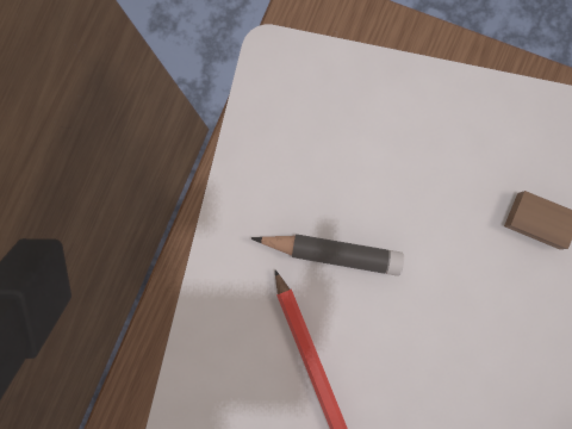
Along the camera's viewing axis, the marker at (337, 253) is 12.8 inches out.
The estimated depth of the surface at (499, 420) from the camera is 12.9 inches.
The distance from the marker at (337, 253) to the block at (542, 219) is 4.8 inches.
